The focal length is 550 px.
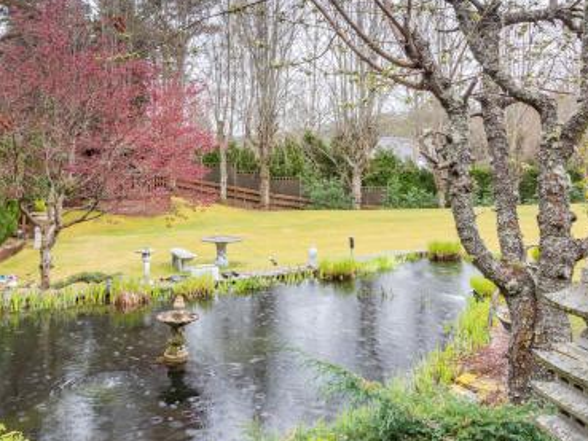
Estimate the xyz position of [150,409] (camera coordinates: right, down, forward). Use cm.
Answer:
(-163, 217, 641)

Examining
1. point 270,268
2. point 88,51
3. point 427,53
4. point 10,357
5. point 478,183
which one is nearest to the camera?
point 427,53

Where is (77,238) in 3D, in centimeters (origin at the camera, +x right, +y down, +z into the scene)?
(-722, 58, 1882)

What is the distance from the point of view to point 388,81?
526 cm

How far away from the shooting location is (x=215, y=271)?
12.2 metres

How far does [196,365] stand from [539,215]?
520 centimetres

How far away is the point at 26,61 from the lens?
11.5m

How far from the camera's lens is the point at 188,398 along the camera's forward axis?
674 cm

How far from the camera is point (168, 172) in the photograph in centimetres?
1221

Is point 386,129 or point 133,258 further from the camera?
point 386,129

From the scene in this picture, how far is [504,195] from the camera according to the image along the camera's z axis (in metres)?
4.84

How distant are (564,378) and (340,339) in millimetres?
6326

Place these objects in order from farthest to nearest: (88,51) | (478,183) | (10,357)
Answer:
(478,183) > (88,51) > (10,357)

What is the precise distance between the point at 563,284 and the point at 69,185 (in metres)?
9.85

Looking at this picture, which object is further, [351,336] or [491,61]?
[351,336]

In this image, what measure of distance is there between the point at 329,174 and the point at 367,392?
26677mm

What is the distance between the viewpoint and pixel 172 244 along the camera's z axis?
57.7 ft

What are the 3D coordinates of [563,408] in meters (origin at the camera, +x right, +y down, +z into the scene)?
(1.37, 0.95, 2.71)

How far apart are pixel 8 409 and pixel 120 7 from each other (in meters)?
20.0

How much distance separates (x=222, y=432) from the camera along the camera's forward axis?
584 cm

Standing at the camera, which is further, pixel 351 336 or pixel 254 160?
pixel 254 160

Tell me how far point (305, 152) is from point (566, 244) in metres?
25.8

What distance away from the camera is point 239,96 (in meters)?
27.7
